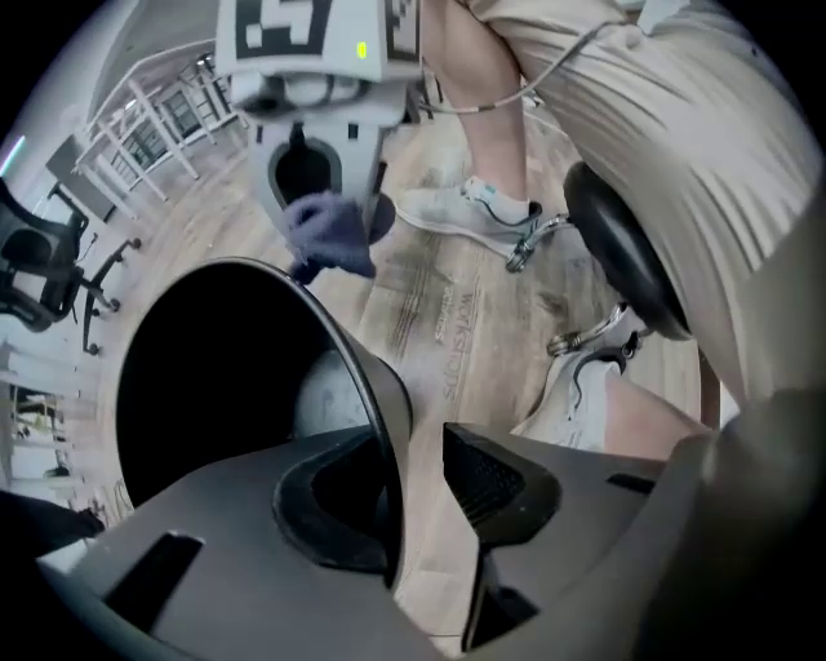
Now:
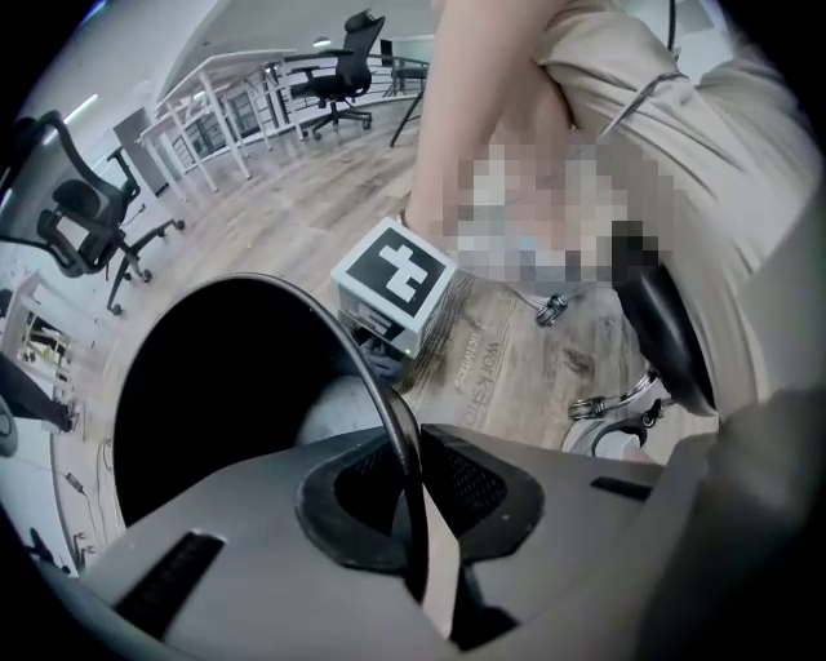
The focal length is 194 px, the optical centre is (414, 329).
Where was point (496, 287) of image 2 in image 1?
[462, 241]
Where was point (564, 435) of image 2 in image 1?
[547, 371]
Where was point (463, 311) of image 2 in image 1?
[434, 268]
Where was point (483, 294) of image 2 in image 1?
[451, 250]
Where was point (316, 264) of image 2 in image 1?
[281, 246]
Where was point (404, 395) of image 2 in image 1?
[388, 357]
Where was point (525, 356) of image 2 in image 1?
[499, 303]
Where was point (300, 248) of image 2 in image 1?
[262, 235]
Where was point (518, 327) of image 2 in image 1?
[488, 276]
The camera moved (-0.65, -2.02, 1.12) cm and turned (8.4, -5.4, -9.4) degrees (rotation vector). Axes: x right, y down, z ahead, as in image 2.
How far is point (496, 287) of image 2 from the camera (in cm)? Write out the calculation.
In image 1: (462, 241)
Lens distortion: small
With the camera's turn undone = (462, 241) rotated by (-8.4, 5.4, 9.4) degrees = (490, 281)
Parallax in x = 490 - 496 = -6 px, too small to triangulate
Depth by eye ≈ 38.8 cm
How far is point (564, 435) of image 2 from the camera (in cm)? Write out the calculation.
In image 1: (547, 371)
Lens distortion: too large to triangulate
Depth by eye ≈ 25.7 cm
